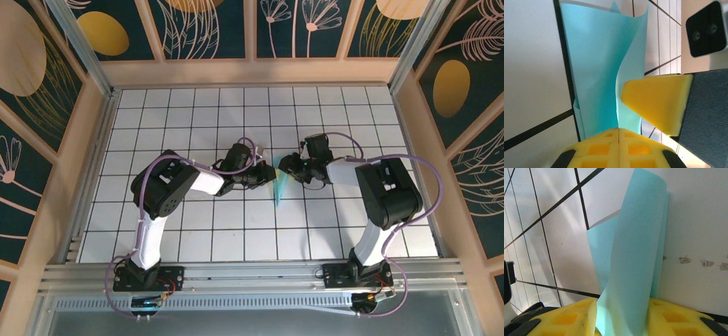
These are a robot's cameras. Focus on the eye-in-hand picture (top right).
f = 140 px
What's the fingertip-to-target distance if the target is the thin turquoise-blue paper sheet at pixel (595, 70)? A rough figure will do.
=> It measures 5 cm.
